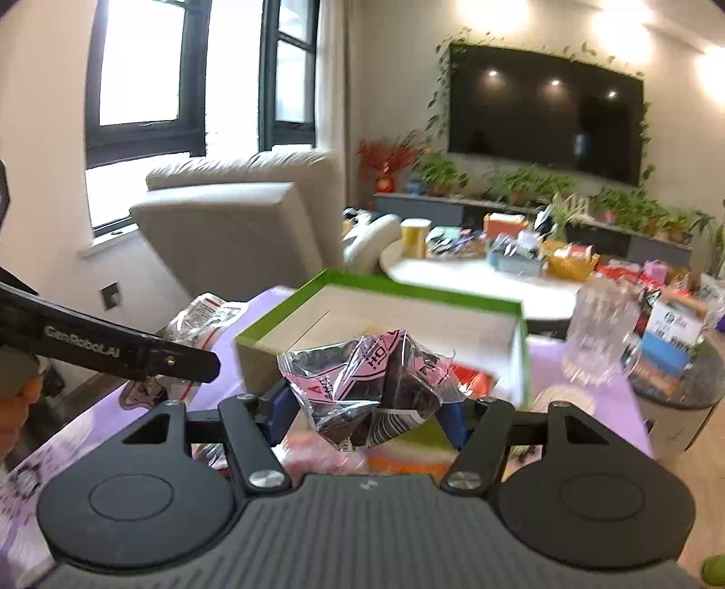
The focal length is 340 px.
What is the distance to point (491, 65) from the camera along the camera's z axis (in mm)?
1847

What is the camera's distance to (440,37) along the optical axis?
1882 millimetres

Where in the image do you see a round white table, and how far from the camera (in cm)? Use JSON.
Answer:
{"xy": [490, 281], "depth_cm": 87.6}

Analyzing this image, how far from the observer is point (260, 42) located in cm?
148.4

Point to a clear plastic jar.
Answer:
[597, 335]

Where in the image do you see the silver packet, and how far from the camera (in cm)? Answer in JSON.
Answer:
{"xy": [204, 317], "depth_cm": 18.8}

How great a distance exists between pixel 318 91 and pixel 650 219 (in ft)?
8.45

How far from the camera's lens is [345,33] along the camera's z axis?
1.87m

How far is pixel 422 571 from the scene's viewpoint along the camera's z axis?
1.37 inches

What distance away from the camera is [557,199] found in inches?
44.08

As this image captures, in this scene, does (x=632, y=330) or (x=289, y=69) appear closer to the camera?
(x=632, y=330)

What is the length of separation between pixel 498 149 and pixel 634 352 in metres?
2.28

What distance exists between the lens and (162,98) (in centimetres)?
107.0

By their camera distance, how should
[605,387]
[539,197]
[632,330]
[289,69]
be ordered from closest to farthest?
[632,330] → [605,387] → [289,69] → [539,197]

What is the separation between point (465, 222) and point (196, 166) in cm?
192.9

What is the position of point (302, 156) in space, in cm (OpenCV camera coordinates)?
(-13.7, -31.3, 66.7)

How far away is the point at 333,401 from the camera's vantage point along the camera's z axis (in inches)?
4.23

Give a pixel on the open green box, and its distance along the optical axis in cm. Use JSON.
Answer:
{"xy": [408, 295], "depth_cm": 43.3}

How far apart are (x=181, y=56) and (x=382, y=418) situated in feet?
5.61

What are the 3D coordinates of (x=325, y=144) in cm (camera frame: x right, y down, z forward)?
(-28.6, -109.7, 213.8)

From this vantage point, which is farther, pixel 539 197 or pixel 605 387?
pixel 539 197
